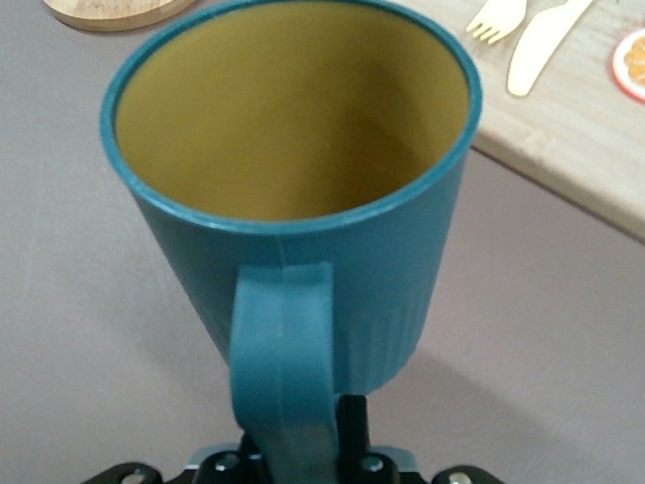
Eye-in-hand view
[INFO] distance camera to pixel 586,77: 297 mm
[INFO] distance the cup at 292,178 to the handle at 283,366: 100 mm
[INFO] the handle at 283,366 depth (from camera): 88 mm
[INFO] the cup at 292,178 camera range: 178 mm
[INFO] est. distance pixel 301,133 to pixel 34,278: 201 mm
[INFO] pixel 476,191 distance from viewpoint: 286 mm
[INFO] camera-to-pixel 34,278 distance: 287 mm
[INFO] deeper of pixel 301,133 and pixel 633,345: pixel 633,345
